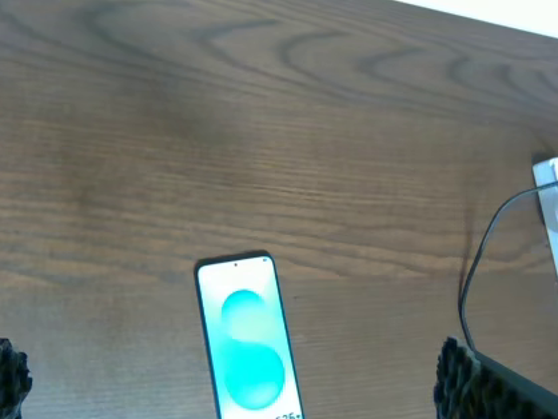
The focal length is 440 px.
Does the phone lie left or right of the jaws?
Answer: right
Along the gripper's forward direction, how far do the fingertips have left to the phone? Give it in mm. Leave out the unit.
Answer: 217
